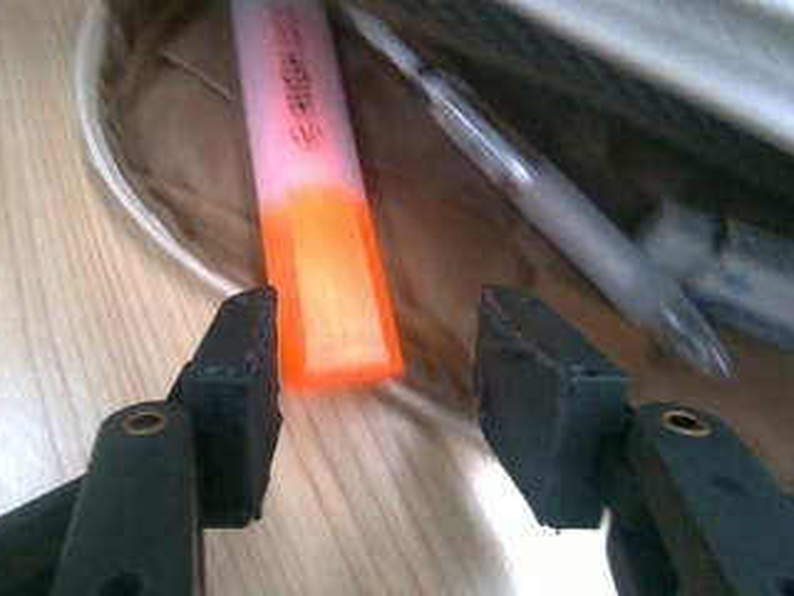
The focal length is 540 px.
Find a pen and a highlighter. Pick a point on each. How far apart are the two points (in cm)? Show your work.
Pen: at (636, 286), depth ~ 11.3 cm
Highlighter: at (338, 334), depth ~ 10.5 cm
Difference across the image ~ 6.4 cm
Depth difference = 11.3 - 10.5 = 0.8 cm
Straight-line distance = sqrt(difference across the image**2 + depth difference**2) = sqrt(6.4**2 + 0.8**2) = 6.4 cm
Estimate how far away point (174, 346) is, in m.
0.129
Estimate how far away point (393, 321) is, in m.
0.116
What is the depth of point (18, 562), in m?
0.061
